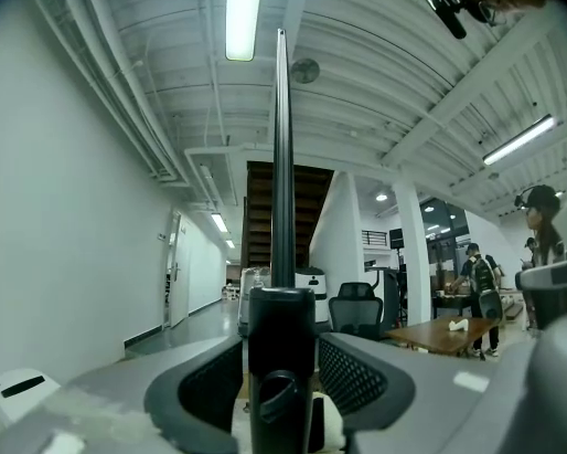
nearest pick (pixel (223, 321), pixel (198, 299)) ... pixel (223, 321)
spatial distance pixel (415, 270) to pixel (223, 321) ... 3.25 meters
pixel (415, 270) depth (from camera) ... 1.82 meters
